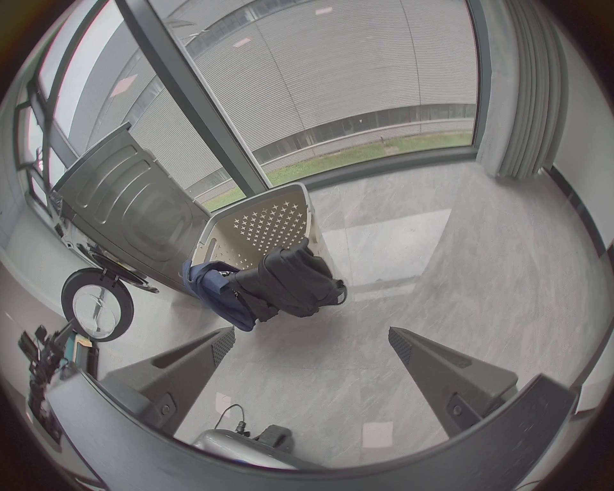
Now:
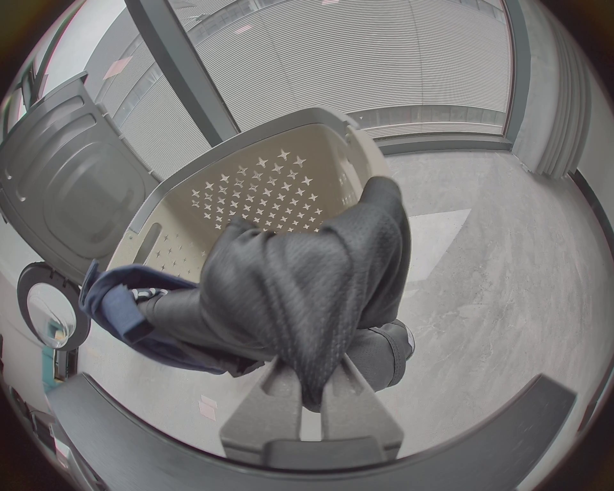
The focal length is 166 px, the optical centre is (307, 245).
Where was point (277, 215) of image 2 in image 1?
[284, 232]
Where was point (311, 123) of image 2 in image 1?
[297, 191]
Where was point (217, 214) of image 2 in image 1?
[248, 231]
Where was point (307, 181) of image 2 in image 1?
[300, 215]
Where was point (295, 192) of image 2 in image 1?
[293, 221]
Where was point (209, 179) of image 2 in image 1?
[245, 214]
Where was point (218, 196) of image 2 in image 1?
[250, 222]
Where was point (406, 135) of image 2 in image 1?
[381, 159]
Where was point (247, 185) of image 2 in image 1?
[267, 217]
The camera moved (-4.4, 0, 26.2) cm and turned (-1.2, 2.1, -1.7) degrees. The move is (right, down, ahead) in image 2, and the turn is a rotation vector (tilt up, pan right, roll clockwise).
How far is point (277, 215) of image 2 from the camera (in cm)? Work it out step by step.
Match in image 1: (284, 232)
Lens distortion: small
With the camera's turn undone = (284, 232) rotated by (1.2, -2.1, 1.7) degrees = (278, 228)
Disparity in y = 228 - 215 = 13 px
Pixels from centre = 228 - 245 = -17 px
Depth = (focal length · move down - pixels from centre · move ahead) / disparity = (166 · 0 - (-17) · 26.2) / 13 = (0 - (-445.4)) / 13 = 445.4 / 13 = 34.3 cm
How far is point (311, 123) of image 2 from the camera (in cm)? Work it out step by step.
Match in image 1: (297, 191)
Lens distortion: too large to triangulate
Estimated depth ≈ 19.4 cm
